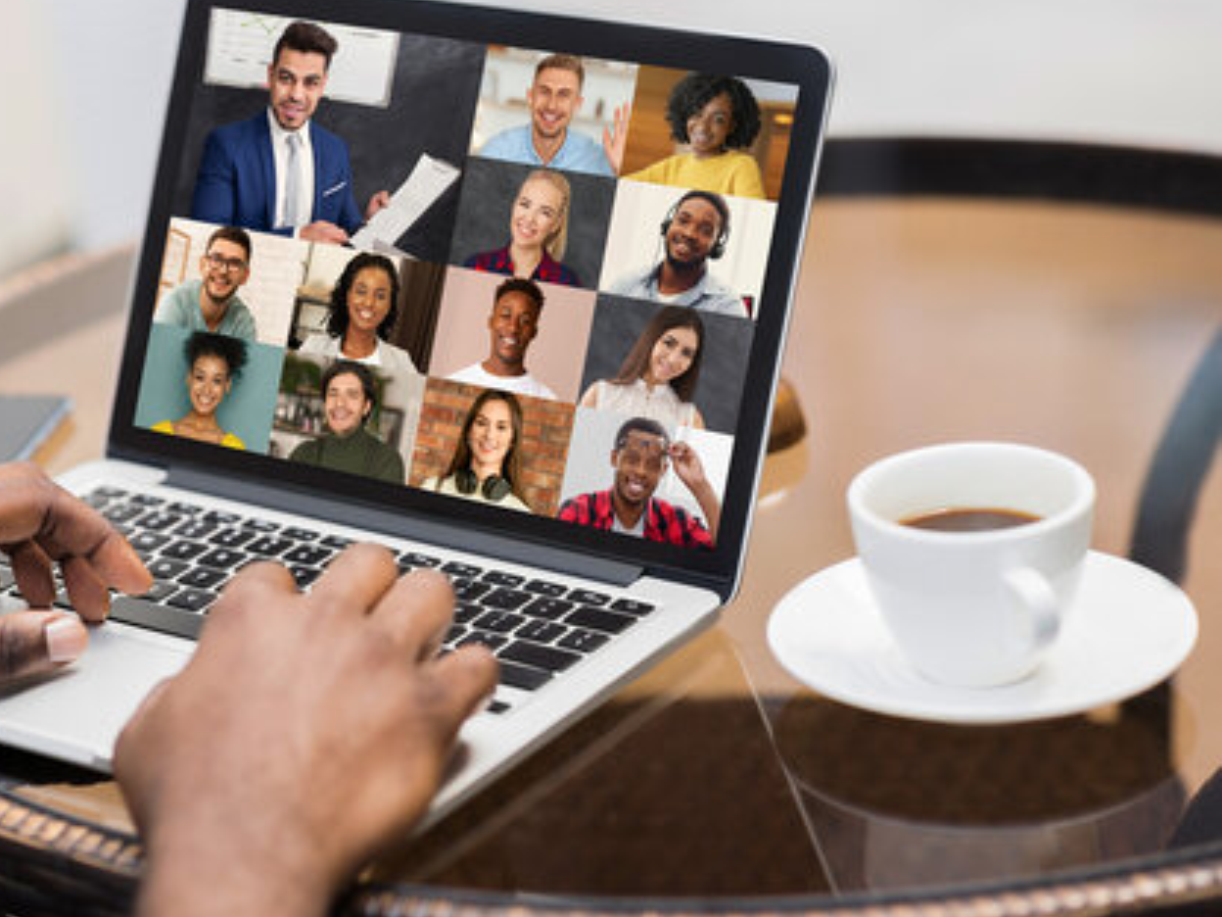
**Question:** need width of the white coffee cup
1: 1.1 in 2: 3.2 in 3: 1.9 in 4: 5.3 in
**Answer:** 2: 3.2 in

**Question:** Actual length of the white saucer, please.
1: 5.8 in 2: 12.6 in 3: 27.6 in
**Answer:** 1: 5.8 in

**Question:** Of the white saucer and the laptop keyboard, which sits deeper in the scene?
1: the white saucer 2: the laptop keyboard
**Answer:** 2: the laptop keyboard

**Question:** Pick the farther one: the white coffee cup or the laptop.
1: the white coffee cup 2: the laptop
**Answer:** 2: the laptop

